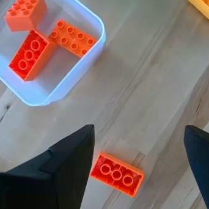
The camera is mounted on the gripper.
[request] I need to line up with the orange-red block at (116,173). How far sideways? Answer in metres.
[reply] 0.021 m to the left.
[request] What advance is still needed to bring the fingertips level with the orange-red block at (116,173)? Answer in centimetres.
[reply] Approximately 11.4 cm.
